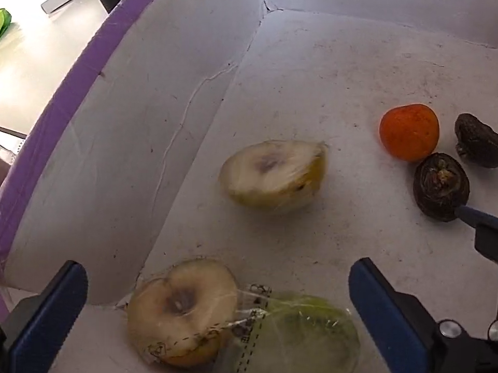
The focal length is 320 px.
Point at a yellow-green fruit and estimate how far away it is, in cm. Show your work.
Location: (276, 175)
Endpoints: (219, 174), (323, 177)
Size in the image = √((323 − 219)² + (177 − 174)²) = 104 px
Actual size ≈ 5.8 cm
Distance from the camera = focal length × actual size / size in the image = 320 × 5.8 / 104 = 17.8 cm
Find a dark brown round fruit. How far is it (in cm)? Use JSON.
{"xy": [440, 180], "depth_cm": 14.6}
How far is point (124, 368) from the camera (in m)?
0.117
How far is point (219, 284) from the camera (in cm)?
15.4
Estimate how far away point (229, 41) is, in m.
0.242
